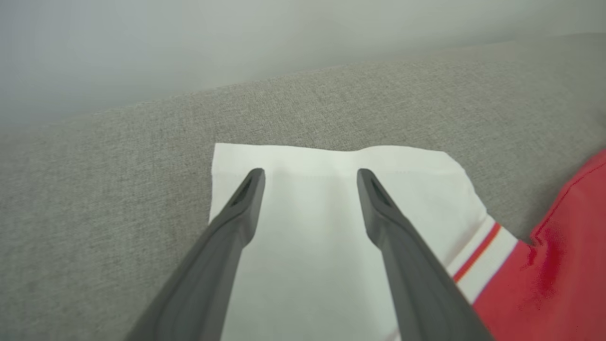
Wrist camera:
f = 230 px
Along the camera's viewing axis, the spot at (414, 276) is 6.7 centimeters out.
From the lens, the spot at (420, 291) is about 6.2 centimeters away.
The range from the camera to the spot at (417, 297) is 6.1 centimeters.
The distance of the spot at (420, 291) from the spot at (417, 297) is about 0.2 centimeters.
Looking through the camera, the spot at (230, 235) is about 8.0 centimeters away.
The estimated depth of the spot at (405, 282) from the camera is 6.5 centimeters.
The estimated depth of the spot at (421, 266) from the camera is 6.9 centimeters.
